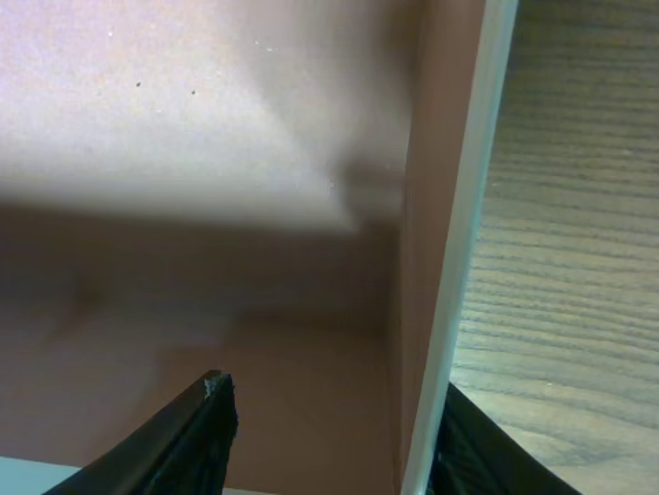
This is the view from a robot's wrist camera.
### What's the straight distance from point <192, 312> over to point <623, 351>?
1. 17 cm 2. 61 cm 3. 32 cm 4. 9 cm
1

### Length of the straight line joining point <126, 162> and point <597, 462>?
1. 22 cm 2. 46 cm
1

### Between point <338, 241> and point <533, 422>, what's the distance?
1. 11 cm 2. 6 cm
1

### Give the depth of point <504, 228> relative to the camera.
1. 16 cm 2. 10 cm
1

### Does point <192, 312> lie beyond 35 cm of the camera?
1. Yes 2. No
2

